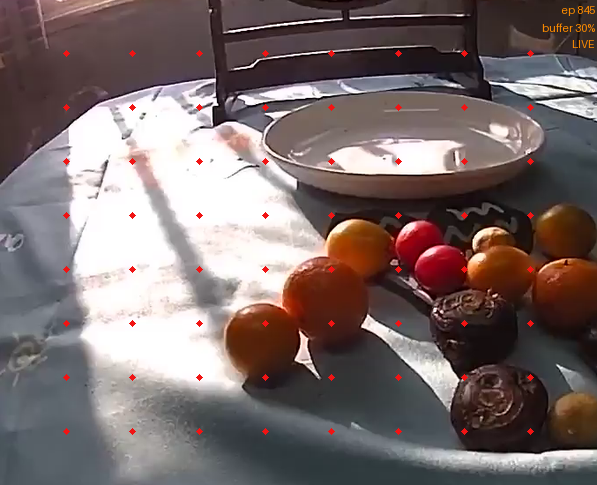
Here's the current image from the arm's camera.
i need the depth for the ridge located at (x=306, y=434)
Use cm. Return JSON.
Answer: {"answer_cm": 22.1}
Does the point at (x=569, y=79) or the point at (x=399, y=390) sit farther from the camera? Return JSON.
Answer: {"answer": "point at (x=569, y=79)"}
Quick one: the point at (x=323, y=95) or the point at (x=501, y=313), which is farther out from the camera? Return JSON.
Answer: {"answer": "point at (x=323, y=95)"}
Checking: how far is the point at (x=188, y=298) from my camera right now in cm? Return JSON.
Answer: {"answer_cm": 34.6}
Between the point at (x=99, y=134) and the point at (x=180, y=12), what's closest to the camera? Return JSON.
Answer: {"answer": "point at (x=99, y=134)"}
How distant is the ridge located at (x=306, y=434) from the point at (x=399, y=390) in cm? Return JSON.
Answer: {"answer_cm": 5.7}
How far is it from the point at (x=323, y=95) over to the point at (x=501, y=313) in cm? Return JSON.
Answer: {"answer_cm": 55.7}
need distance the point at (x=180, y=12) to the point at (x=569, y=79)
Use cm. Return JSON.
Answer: {"answer_cm": 93.7}
